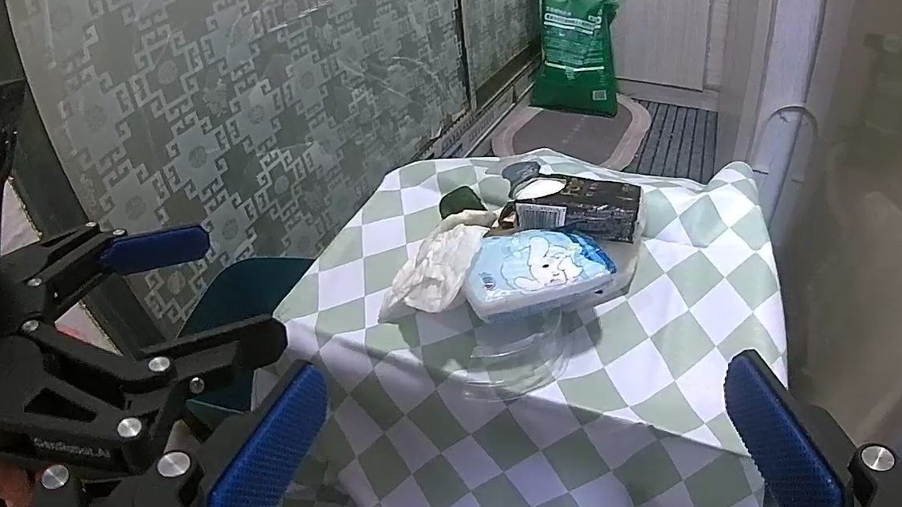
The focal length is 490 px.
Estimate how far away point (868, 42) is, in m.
0.283
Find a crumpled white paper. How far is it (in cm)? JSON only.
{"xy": [431, 273], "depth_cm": 24.1}
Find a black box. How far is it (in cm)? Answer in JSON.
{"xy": [590, 206], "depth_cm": 27.4}
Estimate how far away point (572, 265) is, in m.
0.243
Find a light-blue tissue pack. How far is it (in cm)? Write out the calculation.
Pixel: (542, 273)
Edge pixels: (464, 281), (611, 259)
Size in the image = √((611 − 464)² + (281 − 259)²) = 149 px
Physical size ≈ 7.5 cm
Depth = focal length × physical size / size in the image = 490 × 7.5 / 149 = 24.7 cm
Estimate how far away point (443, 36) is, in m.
1.018
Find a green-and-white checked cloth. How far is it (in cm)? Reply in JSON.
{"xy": [590, 437], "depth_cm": 20.4}
